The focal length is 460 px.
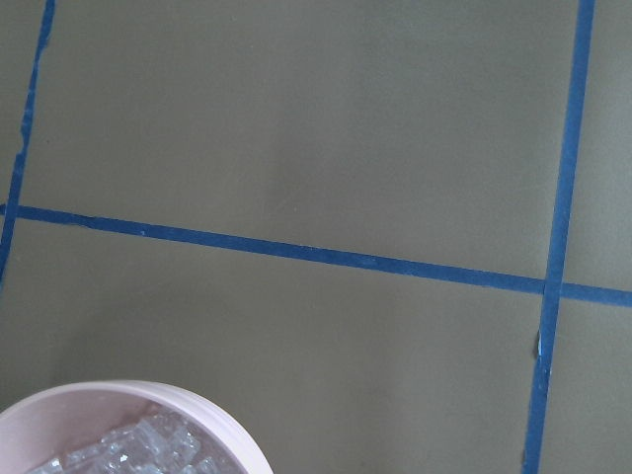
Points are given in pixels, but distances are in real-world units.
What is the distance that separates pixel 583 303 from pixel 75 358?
0.361 metres

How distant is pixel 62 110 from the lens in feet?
1.174

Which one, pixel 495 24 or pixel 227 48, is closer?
pixel 495 24

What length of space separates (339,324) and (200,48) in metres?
0.229

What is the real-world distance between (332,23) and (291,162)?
10.6cm

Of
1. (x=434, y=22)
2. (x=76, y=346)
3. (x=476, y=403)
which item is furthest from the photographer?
(x=76, y=346)

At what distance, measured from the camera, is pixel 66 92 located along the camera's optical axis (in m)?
0.359

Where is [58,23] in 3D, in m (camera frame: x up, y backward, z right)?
(0.170, -0.364, -0.207)

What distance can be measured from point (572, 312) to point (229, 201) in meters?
0.245

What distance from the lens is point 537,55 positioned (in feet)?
1.020

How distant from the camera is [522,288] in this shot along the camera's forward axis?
0.992ft

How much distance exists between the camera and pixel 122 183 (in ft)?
1.137

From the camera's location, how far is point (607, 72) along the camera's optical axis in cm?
30.4

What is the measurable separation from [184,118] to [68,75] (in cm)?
10.5

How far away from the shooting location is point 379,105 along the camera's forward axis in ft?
1.061

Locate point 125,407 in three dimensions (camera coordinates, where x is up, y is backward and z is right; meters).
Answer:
(-0.116, -0.307, -0.129)

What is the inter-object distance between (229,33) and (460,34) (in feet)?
0.552

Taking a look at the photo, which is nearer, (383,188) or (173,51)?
(383,188)

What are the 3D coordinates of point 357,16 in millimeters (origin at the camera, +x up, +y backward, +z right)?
(159, -330, 29)

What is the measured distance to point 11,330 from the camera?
0.351 metres

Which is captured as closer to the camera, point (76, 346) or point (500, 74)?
point (500, 74)

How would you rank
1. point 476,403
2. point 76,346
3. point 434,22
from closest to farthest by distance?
point 476,403
point 434,22
point 76,346

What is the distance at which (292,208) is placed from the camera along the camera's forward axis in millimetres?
327
